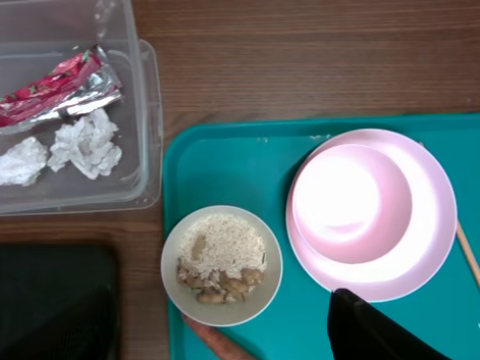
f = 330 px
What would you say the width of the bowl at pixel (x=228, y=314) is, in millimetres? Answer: 122 millimetres
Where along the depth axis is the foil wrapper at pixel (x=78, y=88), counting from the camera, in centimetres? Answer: 33.6 centimetres
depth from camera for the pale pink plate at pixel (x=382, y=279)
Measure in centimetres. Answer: 36.8 centimetres
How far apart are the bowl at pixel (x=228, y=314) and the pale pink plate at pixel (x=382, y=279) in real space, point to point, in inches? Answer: 7.0 inches
